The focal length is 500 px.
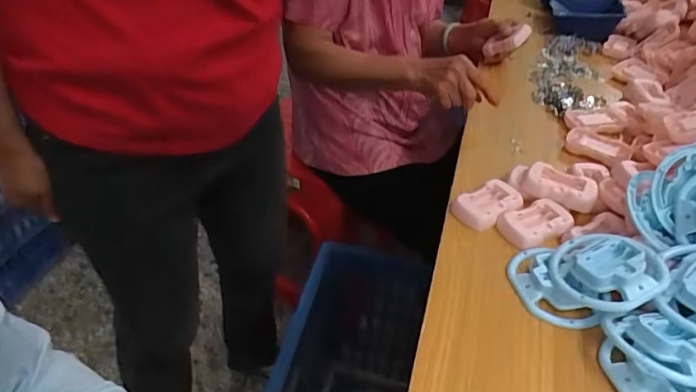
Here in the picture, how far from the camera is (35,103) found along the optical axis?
0.52 meters

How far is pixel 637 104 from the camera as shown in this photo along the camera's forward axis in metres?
0.78

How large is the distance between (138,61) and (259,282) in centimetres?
50.4

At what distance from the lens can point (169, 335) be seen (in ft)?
2.43

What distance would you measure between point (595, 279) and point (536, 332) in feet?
0.24

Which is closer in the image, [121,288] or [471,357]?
[471,357]

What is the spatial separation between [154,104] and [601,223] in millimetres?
514

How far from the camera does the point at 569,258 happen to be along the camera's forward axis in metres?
0.49

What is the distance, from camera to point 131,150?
0.56 meters

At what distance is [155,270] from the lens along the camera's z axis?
2.228 feet

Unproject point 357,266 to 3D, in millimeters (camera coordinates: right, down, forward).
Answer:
(19, 140, 973)

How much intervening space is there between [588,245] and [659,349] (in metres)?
0.12

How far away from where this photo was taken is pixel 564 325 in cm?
47.3

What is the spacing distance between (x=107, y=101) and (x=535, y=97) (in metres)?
0.64

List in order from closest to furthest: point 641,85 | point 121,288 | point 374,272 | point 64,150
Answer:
point 64,150, point 121,288, point 641,85, point 374,272

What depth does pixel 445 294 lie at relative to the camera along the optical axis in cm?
48.1

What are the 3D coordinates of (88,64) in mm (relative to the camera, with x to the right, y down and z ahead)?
(-247, -125, 486)

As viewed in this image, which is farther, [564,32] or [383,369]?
[383,369]

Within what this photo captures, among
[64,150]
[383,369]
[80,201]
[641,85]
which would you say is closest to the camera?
[64,150]

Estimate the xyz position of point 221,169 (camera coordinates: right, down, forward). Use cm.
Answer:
(-17.1, -3.6, 67.8)

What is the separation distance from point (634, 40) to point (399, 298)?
0.69 metres

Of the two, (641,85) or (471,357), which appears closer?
(471,357)

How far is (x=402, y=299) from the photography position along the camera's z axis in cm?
102.1
